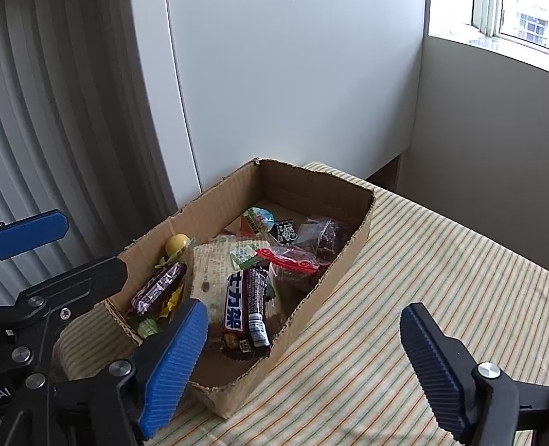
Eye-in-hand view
Say the depth of point (x=245, y=142). Tell me briefly. Answer: Its depth is about 40.4 cm.
What's the depth to point (x=351, y=357)? Tell me briefly. Answer: 24.8 cm.
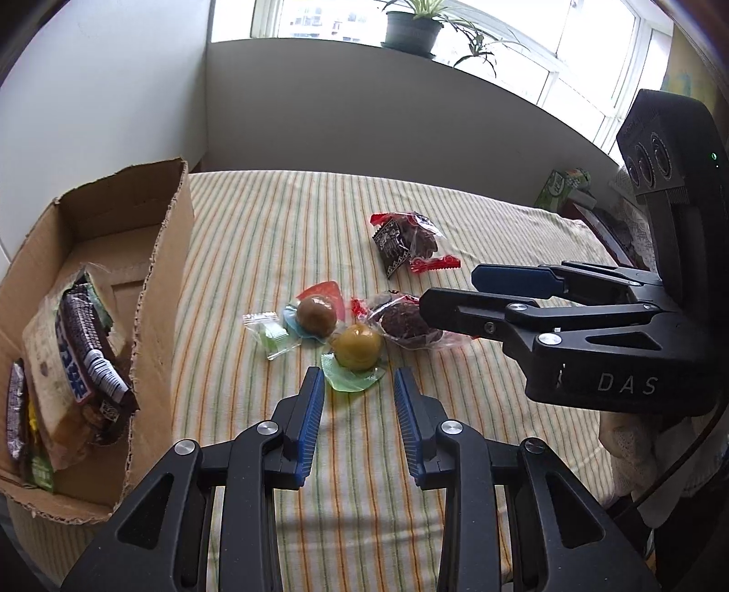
Say the depth of point (x=515, y=461). Tell me briefly. Answer: Its depth is about 6.2 cm.
What's the depth to point (x=146, y=137)? Tell me briefly. Answer: 30.3 cm.
